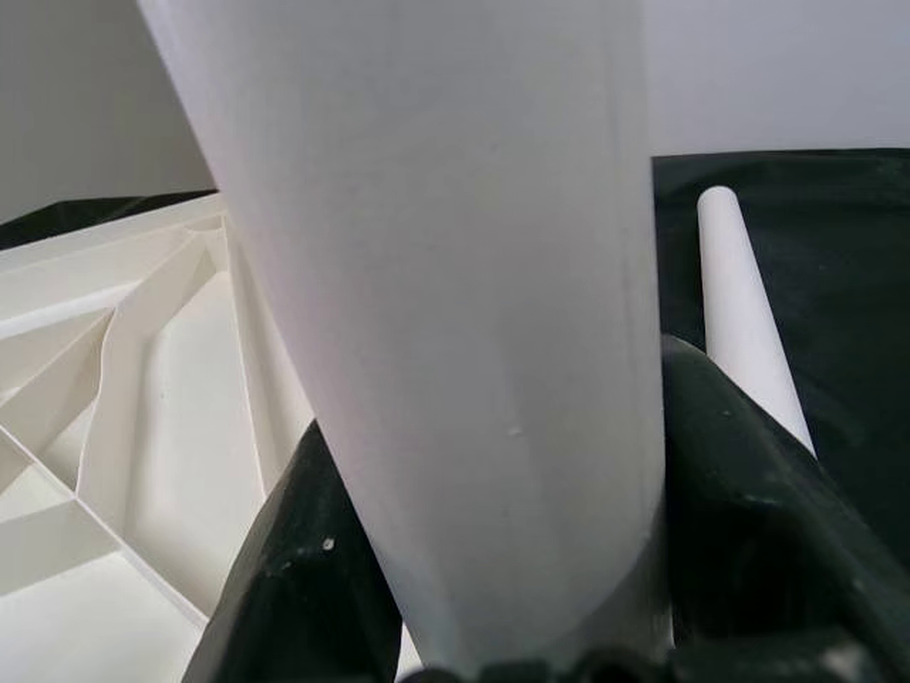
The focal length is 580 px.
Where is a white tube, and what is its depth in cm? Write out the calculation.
Pixel: (744, 345)
Opposite edges: (705, 338), (772, 318)
Apparent size = sqrt((772 - 705)^2 + (338 - 318)^2) = 70 px
Actual size: about 3.9 cm
Depth = focal length * actual size / apparent size = 580 * 3.9 / 70 = 32.3 cm
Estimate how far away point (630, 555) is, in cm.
6.1
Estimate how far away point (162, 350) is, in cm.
40.7
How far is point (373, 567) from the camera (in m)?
0.063
